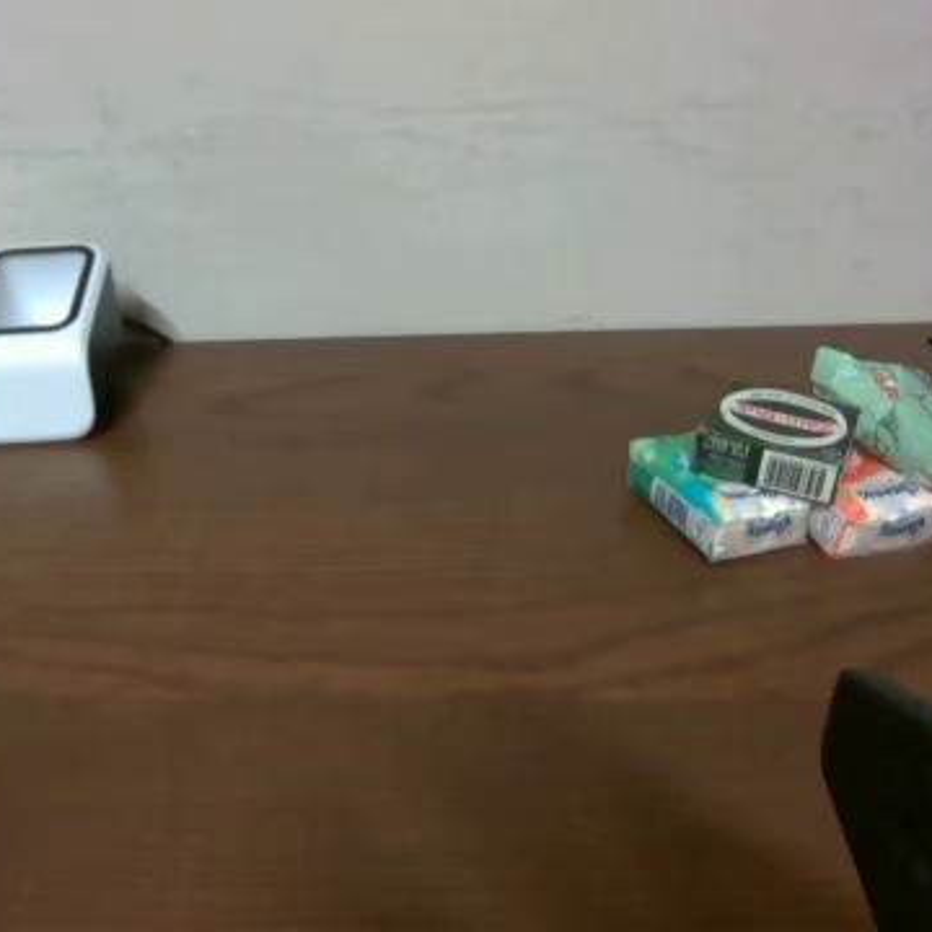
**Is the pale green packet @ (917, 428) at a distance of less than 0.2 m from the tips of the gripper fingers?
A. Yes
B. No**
B.

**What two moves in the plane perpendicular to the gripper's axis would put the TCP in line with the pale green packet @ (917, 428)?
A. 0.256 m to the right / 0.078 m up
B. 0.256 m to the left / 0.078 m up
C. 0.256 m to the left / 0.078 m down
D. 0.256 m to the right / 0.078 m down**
D.

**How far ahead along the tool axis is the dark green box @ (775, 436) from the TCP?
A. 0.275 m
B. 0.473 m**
A.

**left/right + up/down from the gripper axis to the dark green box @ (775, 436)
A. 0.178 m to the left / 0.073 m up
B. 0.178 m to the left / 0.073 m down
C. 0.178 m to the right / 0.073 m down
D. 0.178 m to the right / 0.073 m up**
C.

